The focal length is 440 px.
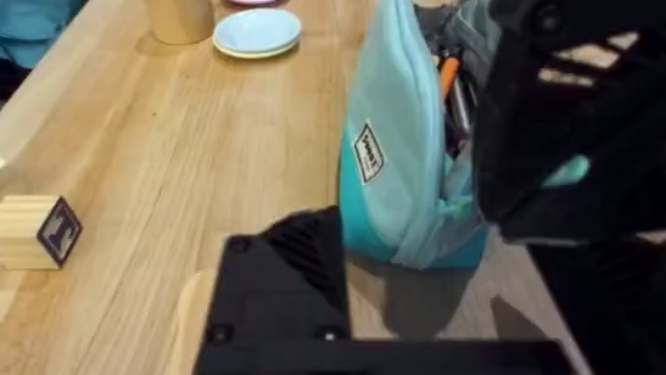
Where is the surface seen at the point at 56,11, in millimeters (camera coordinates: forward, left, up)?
(1764, 1107, 705)

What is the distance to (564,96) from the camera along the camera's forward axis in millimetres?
133

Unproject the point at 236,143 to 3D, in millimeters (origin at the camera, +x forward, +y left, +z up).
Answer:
(312, 68, 31)

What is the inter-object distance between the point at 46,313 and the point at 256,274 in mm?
169

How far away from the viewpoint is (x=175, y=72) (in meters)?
0.38

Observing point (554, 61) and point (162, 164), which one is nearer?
point (554, 61)

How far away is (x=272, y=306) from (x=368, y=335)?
0.397 feet

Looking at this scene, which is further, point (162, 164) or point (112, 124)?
point (112, 124)

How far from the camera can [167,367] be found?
0.20m

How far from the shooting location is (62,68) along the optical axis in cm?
38.5

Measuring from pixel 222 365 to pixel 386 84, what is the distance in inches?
5.53

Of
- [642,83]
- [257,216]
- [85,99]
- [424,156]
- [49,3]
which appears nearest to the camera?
[642,83]

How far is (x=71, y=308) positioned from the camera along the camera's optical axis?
0.731 ft

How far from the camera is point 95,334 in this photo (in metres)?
0.21

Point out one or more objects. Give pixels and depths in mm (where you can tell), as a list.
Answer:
- wooden cup (178,0): 384 mm
- orange pen (448,77)

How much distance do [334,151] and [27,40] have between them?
1851 millimetres

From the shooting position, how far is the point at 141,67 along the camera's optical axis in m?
0.39

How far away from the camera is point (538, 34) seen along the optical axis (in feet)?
0.39
